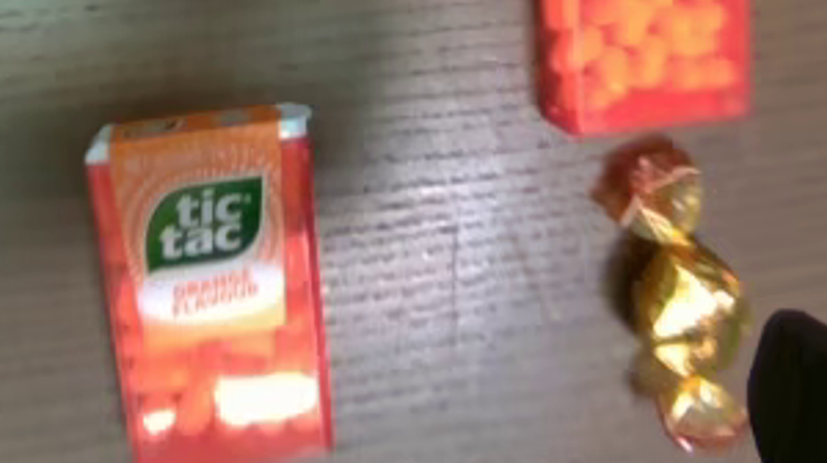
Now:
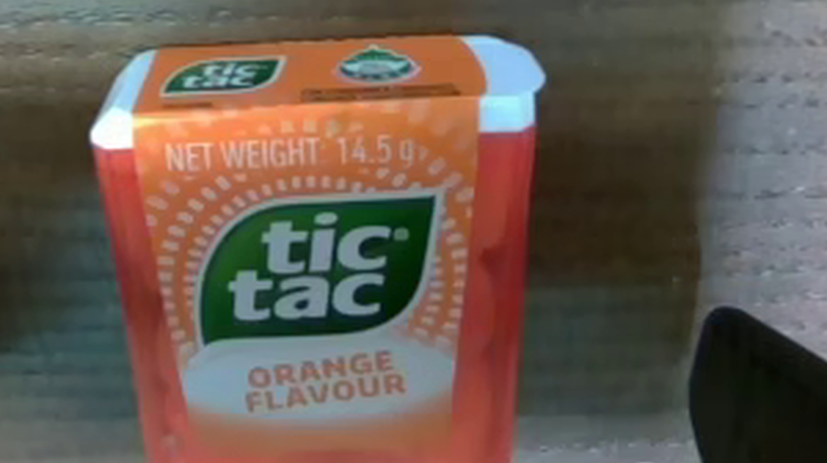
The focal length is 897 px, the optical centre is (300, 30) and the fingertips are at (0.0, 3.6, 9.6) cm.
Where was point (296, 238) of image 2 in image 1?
[193, 205]
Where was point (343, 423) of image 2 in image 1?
[227, 316]
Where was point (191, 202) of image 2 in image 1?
[138, 189]
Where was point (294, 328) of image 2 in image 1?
[195, 259]
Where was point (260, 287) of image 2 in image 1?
[176, 237]
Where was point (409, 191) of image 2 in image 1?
[248, 174]
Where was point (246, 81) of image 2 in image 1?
[164, 128]
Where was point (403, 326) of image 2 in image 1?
[254, 254]
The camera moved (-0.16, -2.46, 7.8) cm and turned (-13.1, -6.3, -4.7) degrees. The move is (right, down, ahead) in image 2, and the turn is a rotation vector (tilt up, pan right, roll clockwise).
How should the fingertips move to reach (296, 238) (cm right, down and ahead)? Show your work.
Match in image 1: (193, 205)
Lens distortion: small
Without the rotation = (193, 205) rotated by (13.1, 6.3, 4.7) degrees = (288, -8)
Shift in y = -8 − 238 = -246 px
Pixels from centre = -8 − 30 = -38 px
Depth = (focal length × move down − pixels from centre × move ahead) / shift = (897 × (-2.46) − (-38) × 7.8) / (-246) = (-2206.62 − (-296.4)) / (-246) = -1910.22 / (-246) = 7.8 cm
Right of the camera = (x − centre x) × depth / focal length = (296 − 300) × 7.8 / 897 = 0.0 cm
Down from the camera = (y − centre y) × depth / focal length = (238 − 30) × 7.8 / 897 = 1.8 cm
Offset = (right, down, depth) − fingertips = (0.0, 1.8, 7.8) − (0.0, 3.6, 9.6) = (0.0, -1.8, -1.8) cm
Between the fingers? no
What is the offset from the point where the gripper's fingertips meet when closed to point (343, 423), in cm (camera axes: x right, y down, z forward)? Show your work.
Match in image 1: (227, 316)
Lens distortion: small
Without the rotation = (227, 316) rotated by (13.1, 6.3, 4.7) degrees = (313, 99)
Shift in y = 99 − 423 = -324 px
Pixels from centre = 99 − 30 = 69 px
Depth = (focal length × move down − pixels from centre × move ahead) / shift = (897 × (-2.46) − 69 × 7.8) / (-324) = (-2206.62 − 538.2) / (-324) = -2744.82 / (-324) = 8.5 cm
Right of the camera = (x − centre x) × depth / focal length = (343 − 300) × 8.5 / 897 = 0.4 cm
Down from the camera = (y − centre y) × depth / focal length = (423 − 30) × 8.5 / 897 = 3.7 cm
Offset = (right, down, depth) − fingertips = (0.4, 3.7, 8.5) − (0.0, 3.6, 9.6) = (0.4, 0.1, -1.1) cm
Between the fingers? yes
